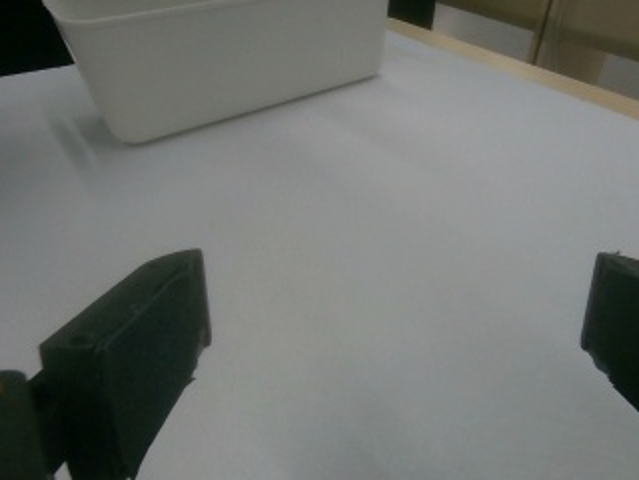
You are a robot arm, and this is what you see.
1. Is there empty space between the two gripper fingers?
Yes, there is nothing between the fingers.
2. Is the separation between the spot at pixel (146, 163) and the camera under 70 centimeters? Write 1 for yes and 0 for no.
1
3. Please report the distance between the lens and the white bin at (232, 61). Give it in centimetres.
34.9 centimeters
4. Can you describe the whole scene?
Two dark gripper fingers reach in from the left and right edges above a mostly empty white surface. A white container with rounded corners sits toward the back left, partly cut off by the top of the picture. A light tan edge runs along the far side of the surface at the upper right.
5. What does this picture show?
It shows a white container on a white tabletop, seen between the two dark fingers of an open gripper.
